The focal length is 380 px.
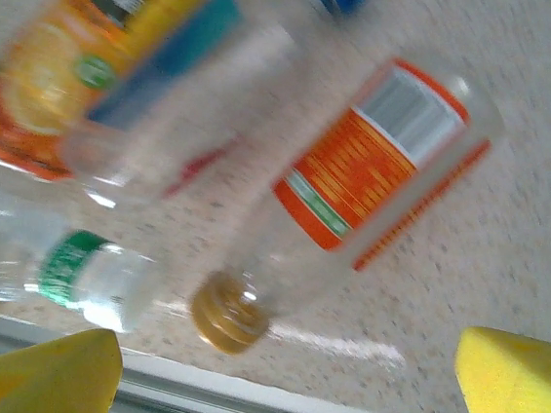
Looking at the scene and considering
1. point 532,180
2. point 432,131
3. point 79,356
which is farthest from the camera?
point 532,180

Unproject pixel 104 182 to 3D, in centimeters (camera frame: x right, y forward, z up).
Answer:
(-7.7, 17.3, 1.1)

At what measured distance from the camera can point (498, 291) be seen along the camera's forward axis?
0.192m

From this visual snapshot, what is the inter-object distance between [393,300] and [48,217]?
7.70 inches

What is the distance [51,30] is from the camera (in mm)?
170

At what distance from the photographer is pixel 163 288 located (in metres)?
0.224

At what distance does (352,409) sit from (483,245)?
11.2 centimetres

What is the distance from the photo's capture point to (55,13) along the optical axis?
0.558 ft

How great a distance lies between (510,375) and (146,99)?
166mm

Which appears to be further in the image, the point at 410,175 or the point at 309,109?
the point at 309,109

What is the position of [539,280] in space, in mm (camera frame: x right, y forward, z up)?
(133, 188, -37)

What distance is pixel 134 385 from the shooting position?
0.752 ft

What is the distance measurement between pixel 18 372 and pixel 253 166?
0.514ft

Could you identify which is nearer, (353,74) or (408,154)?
(408,154)

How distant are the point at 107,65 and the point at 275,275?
0.123 m

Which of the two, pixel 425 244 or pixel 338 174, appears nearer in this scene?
pixel 338 174

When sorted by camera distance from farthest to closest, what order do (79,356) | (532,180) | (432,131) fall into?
(532,180) → (432,131) → (79,356)

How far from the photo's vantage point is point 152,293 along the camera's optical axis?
0.202 m

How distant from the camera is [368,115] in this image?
0.148m

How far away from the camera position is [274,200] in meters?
0.166

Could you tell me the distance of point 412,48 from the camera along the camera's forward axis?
0.648 feet

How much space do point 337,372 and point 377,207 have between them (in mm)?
108

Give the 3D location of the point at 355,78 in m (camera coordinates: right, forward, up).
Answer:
(0.043, 0.203, 0.068)
